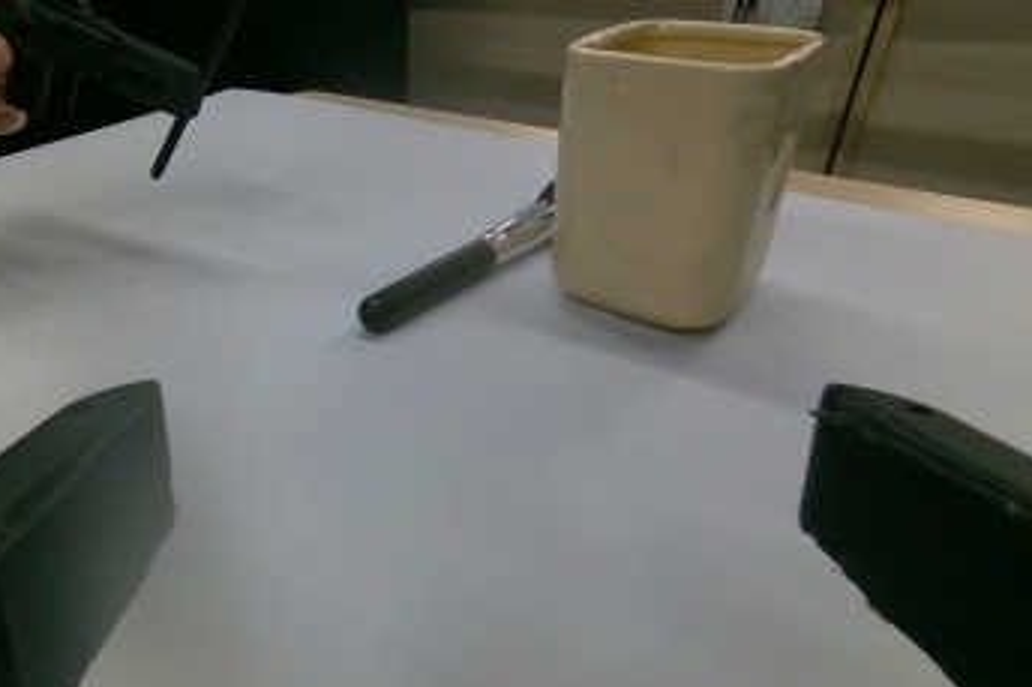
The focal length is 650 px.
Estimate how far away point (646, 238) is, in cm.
25.9
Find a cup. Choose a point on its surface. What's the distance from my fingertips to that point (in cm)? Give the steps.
Where the fingertips would meet: pixel (476, 396), depth ≈ 11.2 cm
Cup: pixel (685, 91), depth ≈ 22.4 cm
Forward = object depth - fingertip depth = 22.4 - 11.2 = 11.2 cm
Right of the fingertips ≈ 8.1 cm
Down from the fingertips ≈ -9.9 cm
Straight-line distance = sqrt(forward^2 + right^2 + down^2) = sqrt(11.2^2 + 8.1^2 + (-9.9)^2) = 17.0 cm
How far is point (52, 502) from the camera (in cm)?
6.4
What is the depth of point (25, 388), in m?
0.27
